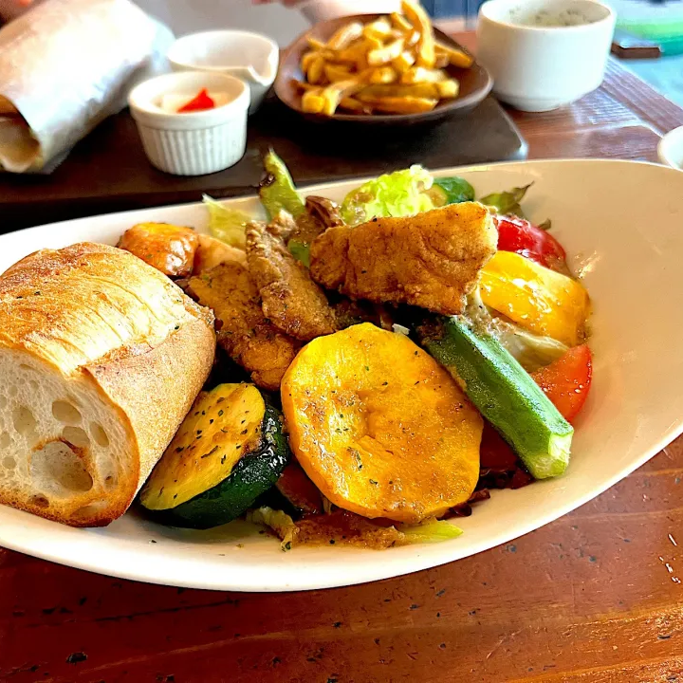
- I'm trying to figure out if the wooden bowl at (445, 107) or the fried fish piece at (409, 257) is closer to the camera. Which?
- the fried fish piece
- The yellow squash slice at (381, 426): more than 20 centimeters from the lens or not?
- yep
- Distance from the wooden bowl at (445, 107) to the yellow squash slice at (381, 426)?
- around 24.0 centimeters
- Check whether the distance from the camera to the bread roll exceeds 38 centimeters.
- nope
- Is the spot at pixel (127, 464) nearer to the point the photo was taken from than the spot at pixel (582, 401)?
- yep
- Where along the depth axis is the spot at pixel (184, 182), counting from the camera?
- around 46.1 centimeters
